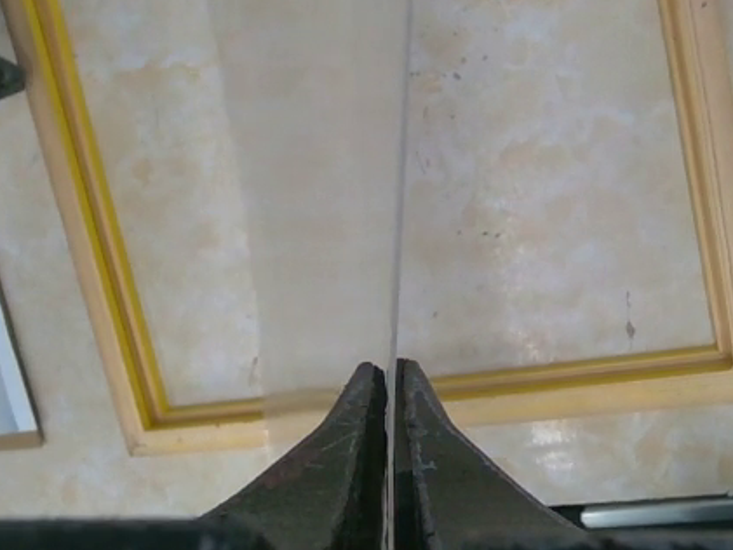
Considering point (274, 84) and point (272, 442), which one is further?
point (272, 442)

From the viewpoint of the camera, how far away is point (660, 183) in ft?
1.06

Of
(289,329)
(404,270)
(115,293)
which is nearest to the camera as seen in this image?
(404,270)

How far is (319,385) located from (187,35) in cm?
19.3

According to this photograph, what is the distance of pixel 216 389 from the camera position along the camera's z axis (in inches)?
16.82

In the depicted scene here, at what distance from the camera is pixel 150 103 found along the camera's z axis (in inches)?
15.85

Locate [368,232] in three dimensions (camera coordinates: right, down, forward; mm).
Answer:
(1, -21, 377)

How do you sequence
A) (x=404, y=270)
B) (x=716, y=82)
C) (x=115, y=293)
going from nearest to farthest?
1. (x=716, y=82)
2. (x=404, y=270)
3. (x=115, y=293)

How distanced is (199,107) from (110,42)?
6.1cm

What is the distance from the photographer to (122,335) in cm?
43.9

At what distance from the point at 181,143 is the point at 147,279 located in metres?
0.08

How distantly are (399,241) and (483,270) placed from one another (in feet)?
0.14

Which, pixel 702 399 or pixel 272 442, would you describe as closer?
pixel 702 399

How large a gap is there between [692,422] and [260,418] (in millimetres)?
223

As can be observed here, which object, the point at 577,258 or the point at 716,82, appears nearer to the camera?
the point at 716,82

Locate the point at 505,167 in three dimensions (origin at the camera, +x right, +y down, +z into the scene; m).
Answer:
(0.065, -0.050, 0.347)

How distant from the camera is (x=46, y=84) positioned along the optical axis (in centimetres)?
42.1

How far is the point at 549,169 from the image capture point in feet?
1.11

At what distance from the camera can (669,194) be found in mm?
324

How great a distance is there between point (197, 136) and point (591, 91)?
200mm

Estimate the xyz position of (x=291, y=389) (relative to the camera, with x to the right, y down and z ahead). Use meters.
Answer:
(-0.040, 0.062, 0.411)

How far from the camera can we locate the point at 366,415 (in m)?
0.11

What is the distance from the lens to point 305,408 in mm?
411
